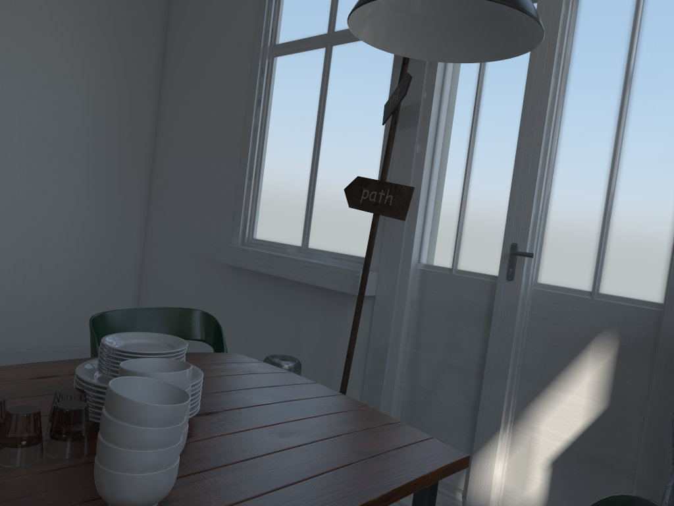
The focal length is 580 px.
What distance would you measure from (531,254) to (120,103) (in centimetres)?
392

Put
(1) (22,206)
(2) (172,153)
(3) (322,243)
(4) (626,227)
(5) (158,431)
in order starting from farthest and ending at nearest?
(2) (172,153)
(1) (22,206)
(3) (322,243)
(4) (626,227)
(5) (158,431)

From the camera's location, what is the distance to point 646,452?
2.25 metres

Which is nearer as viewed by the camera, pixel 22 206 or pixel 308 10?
pixel 308 10

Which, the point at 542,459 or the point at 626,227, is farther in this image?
the point at 542,459

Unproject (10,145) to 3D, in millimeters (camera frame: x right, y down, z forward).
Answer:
(-2522, -907, 4505)

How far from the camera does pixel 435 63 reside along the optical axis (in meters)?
3.07

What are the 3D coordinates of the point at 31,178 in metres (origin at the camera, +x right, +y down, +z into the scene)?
(-2.43, -0.67, 4.64)

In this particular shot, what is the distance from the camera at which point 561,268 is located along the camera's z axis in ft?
8.53

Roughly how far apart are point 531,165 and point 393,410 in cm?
148

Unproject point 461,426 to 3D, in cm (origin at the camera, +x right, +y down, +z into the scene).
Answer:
(62, 81, 291)

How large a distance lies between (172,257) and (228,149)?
3.73ft

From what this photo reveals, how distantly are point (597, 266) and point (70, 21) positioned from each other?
14.4 ft

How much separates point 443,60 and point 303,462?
1.65 metres

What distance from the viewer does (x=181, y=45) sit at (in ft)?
16.5

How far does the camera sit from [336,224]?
3.65 meters

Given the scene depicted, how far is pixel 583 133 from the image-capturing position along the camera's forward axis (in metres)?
2.56

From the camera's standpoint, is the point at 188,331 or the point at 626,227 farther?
the point at 188,331

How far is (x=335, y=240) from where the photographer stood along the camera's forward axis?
143 inches

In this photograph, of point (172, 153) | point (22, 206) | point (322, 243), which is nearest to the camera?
point (322, 243)

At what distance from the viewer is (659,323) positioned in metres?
2.29

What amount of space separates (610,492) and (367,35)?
2.06 m

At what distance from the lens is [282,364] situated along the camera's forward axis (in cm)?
303
